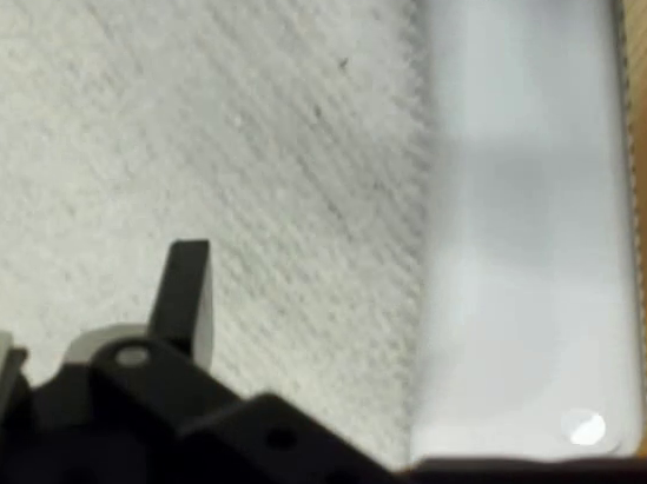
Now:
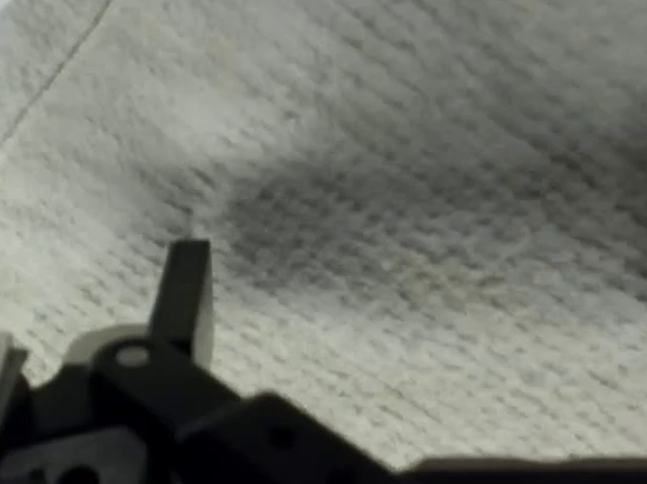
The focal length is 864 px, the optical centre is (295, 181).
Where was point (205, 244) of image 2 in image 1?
on the gripper
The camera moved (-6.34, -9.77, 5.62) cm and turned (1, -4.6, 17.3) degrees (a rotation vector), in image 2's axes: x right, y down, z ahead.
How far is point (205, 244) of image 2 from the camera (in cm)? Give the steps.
Same point in image 1: it moves with the camera, so can't triangulate
Estimated depth ≈ 15.0 cm
